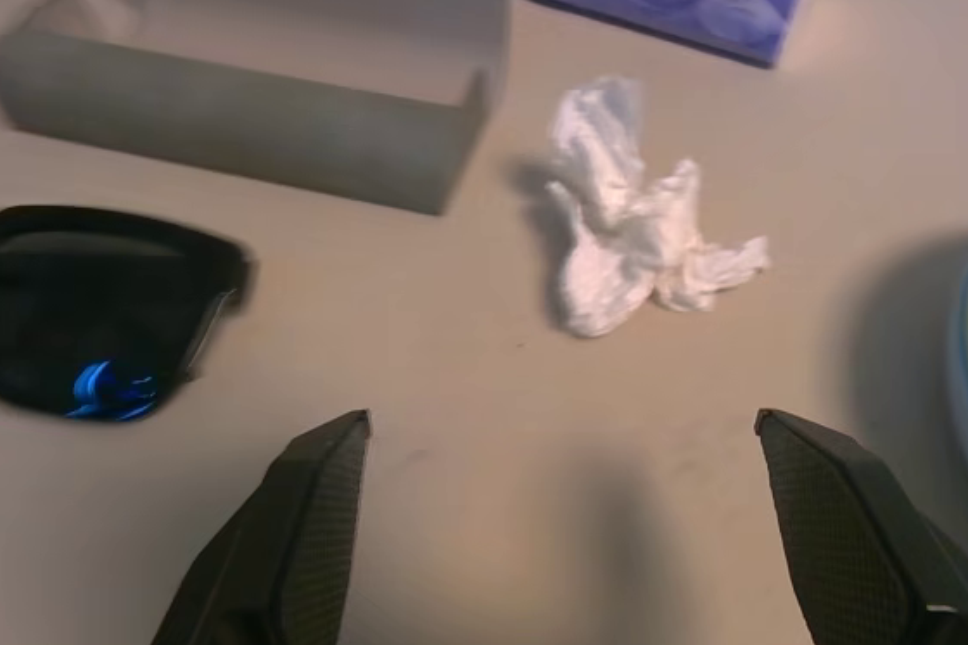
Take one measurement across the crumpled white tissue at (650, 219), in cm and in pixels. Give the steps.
Physical size ≈ 7.3 cm
Endpoints: (616, 78), (673, 310)
Apparent size = √((673 - 616)² + (310 - 78)²) = 239 px
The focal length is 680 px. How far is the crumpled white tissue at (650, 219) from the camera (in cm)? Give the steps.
Distance from the camera = focal length × physical size / apparent size = 680 × 7.3 / 239 = 20.8 cm
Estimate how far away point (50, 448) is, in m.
0.173
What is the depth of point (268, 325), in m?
0.199
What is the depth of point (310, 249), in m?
0.219
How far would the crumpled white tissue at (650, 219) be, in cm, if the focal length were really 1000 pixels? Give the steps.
Distance from the camera = focal length × physical size / apparent size = 1000 × 7.3 / 239 = 30.5 cm
